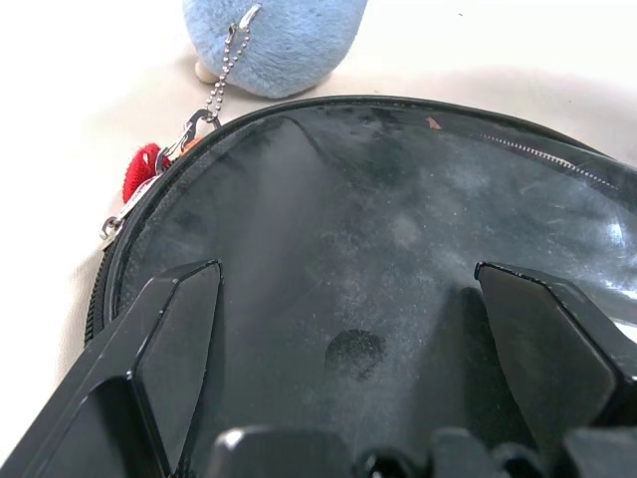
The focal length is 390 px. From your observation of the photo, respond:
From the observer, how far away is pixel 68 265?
136 mm

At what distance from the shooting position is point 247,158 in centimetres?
13.7

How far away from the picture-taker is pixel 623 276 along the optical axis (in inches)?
4.48

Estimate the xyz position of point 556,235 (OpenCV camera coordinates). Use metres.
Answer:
(0.075, -0.002, 0.122)

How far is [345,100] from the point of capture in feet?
0.530

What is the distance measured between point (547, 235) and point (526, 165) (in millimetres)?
34

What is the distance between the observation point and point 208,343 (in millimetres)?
91

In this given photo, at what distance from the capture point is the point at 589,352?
6.3 centimetres

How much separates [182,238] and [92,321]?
0.032m

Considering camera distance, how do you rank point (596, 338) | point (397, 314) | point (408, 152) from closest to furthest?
point (596, 338) < point (397, 314) < point (408, 152)

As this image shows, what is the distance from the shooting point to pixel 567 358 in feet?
0.219

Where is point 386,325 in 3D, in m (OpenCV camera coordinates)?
(0.018, 0.022, 0.102)

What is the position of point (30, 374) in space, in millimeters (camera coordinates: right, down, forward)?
(-81, 37, 109)

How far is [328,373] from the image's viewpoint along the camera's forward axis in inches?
3.70

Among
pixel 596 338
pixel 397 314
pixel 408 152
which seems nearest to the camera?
pixel 596 338

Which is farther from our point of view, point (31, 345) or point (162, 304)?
point (31, 345)

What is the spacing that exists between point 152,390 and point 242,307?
42 mm

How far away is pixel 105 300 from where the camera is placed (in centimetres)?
9.2

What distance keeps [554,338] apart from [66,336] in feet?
0.424

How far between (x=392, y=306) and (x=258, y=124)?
0.086m

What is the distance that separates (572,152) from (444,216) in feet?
0.215

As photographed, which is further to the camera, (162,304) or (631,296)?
(631,296)

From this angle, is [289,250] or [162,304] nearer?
[162,304]
